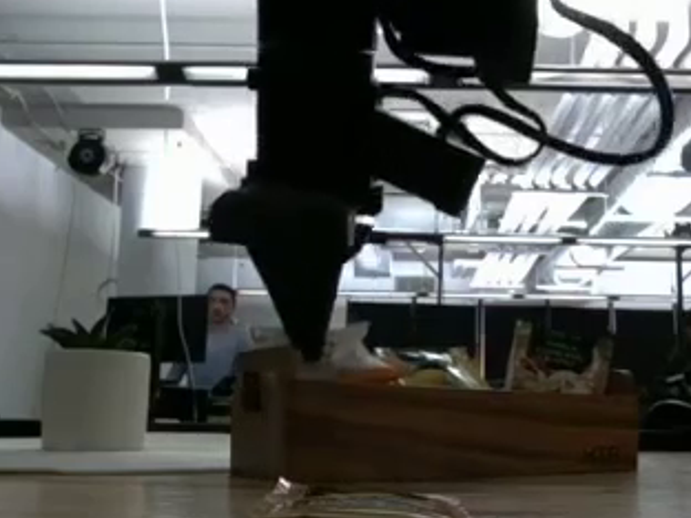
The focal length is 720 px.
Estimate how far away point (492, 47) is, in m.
0.328
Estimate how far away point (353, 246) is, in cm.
28.7
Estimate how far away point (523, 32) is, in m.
0.317
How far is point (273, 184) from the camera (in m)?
0.280
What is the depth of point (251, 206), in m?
0.279
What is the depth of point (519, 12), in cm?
31.0
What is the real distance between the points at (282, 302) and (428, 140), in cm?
11.0
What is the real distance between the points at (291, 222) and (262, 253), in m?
0.080
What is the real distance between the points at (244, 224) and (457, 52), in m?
0.136
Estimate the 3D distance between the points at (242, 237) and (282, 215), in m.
0.018
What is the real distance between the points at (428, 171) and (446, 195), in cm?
1.4
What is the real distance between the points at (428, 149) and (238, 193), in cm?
10.1
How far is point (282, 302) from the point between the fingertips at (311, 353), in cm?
3.6
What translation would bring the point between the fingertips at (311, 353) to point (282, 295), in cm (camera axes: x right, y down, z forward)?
-1.2, -3.0, -2.4
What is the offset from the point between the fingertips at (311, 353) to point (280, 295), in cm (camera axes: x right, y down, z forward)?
-1.3, -3.0, -2.4
